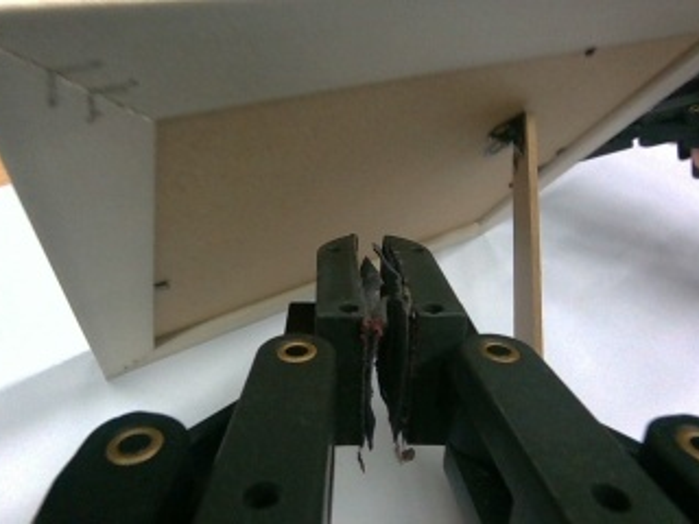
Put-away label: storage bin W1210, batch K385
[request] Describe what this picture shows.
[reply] A black gripper with worn, torn pads on its fingertips is in front of the back of a white-edged frame with a brown panel and a stand, over a white surface.
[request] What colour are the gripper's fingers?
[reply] The gripper's fingers are black.
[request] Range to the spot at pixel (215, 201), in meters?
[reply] 0.117 m
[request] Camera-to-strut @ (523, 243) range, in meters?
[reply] 0.168 m
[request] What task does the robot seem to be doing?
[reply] Handling a picture frame
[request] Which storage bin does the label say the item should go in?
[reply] Bin W1210
